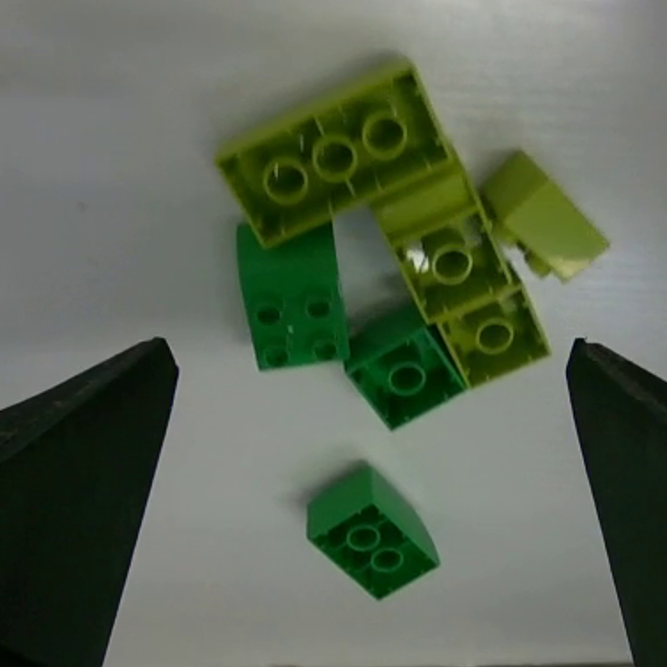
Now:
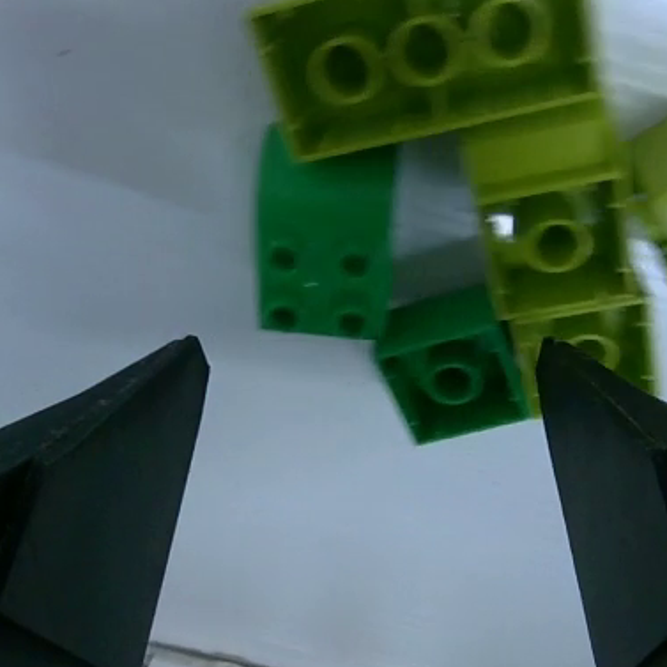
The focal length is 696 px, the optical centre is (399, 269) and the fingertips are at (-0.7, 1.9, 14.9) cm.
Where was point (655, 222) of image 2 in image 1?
[509, 234]
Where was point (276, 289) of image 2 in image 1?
[266, 339]
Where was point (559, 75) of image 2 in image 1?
[427, 153]
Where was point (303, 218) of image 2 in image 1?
[276, 284]
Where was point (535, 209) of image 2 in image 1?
[432, 243]
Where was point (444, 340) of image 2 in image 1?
[392, 348]
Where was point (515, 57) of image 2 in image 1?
[395, 149]
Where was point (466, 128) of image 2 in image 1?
[374, 199]
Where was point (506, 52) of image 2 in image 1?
[389, 147]
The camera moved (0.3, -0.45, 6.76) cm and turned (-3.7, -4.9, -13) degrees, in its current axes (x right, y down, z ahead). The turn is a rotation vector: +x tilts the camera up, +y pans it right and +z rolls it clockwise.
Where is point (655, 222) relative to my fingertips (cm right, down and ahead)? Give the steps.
Match in image 1: (509, 234)
Lens distortion: small
Corrected for the turn = (509, 234) rotated by (3.7, 4.9, 13) degrees = (581, 221)
Disparity in x = 581 - 655 = -74 px
Pixels from centre = 581 - 399 = 182 px
Depth = (focal length × move right - pixels from centre × move ahead) / disparity = (696 × 0.3 - 182 × 6.76) / (-74) = (208.8 - 1230.32) / (-74) = -1021.52 / (-74) = 13.8 cm
Right of the camera = (x - centre x) × depth / focal length = (655 - 399) × 13.8 / 696 = 5.1 cm
Down from the camera = (y - centre y) × depth / focal length = (222 - 269) × 13.8 / 696 = -0.9 cm
From the fingertips = (right, down, depth) - fingertips = (5.1, -0.9, 13.8) - (-0.7, 1.9, 14.9) = (5.8, -2.8, -1.1) cm
Between the fingers? no
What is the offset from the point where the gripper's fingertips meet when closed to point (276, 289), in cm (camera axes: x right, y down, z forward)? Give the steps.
Match in image 1: (266, 339)
Lens distortion: small
Corrected for the turn = (266, 339) rotated by (3.7, 4.9, 13) degrees = (320, 269)
Disparity in x = 320 - 276 = 44 px
Pixels from centre = 320 - 399 = -79 px
Depth = (focal length × move right - pixels from centre × move ahead) / disparity = (696 × 0.3 - (-79) × 6.76) / 44 = (208.8 - (-534.04)) / 44 = 742.84 / 44 = 16.9 cm
Right of the camera = (x - centre x) × depth / focal length = (276 - 399) × 16.9 / 696 = -3.0 cm
Down from the camera = (y - centre y) × depth / focal length = (289 - 269) × 16.9 / 696 = 0.5 cm
From the fingertips = (right, down, depth) - fingertips = (-3.0, 0.5, 16.9) - (-0.7, 1.9, 14.9) = (-2.3, -1.4, 2.0) cm
Between the fingers? no
